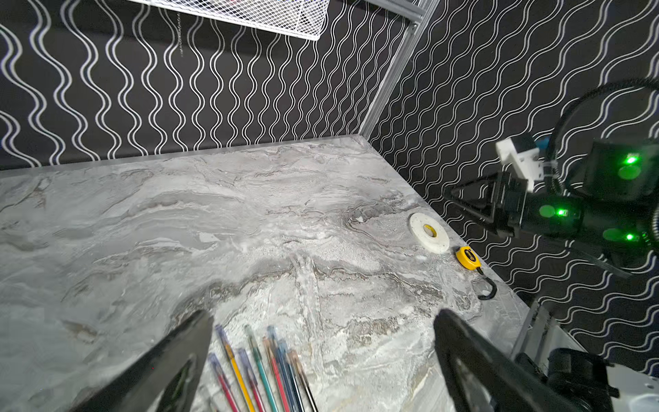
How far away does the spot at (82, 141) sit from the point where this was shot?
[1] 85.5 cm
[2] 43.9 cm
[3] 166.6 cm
[2]
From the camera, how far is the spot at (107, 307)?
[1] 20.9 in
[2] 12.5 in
[2]
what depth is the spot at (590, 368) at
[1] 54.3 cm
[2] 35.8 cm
[2]
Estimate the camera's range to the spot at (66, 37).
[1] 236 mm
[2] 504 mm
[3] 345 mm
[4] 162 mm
[3]
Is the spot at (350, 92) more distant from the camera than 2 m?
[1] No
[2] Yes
[1]
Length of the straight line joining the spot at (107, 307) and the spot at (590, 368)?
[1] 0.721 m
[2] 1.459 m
[1]
